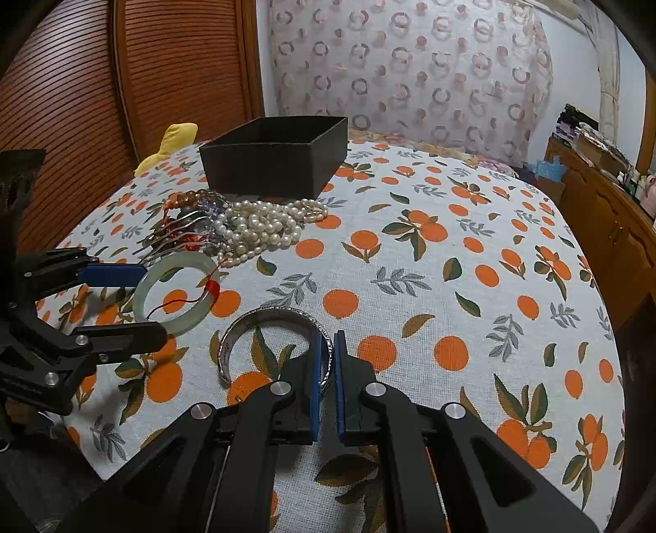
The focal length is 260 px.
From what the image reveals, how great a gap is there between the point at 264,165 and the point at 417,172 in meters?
0.181

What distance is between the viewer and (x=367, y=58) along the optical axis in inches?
58.50

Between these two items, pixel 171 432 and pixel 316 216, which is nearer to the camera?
pixel 171 432

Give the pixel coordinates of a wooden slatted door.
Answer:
(122, 80)

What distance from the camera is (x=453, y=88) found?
1.411 metres

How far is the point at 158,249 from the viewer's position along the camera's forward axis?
0.623 ft

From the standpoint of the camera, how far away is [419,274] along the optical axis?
0.539 ft

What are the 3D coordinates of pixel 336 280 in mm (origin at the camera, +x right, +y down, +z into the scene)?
(5, 9, 163)

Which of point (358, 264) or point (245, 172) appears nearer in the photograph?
point (358, 264)

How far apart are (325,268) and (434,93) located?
6.756 feet

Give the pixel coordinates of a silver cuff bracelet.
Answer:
(267, 324)

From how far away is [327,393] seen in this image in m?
0.113

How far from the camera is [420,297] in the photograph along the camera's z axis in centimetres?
15.1

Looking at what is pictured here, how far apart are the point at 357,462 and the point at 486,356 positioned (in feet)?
0.297

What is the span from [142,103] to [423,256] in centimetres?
102.2

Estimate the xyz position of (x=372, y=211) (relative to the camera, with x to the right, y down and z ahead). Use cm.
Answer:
(3.9, -4.9, 21.9)

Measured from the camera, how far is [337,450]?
0.091m

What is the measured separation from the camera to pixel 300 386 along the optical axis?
0.269ft

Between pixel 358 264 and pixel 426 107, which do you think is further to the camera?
pixel 426 107
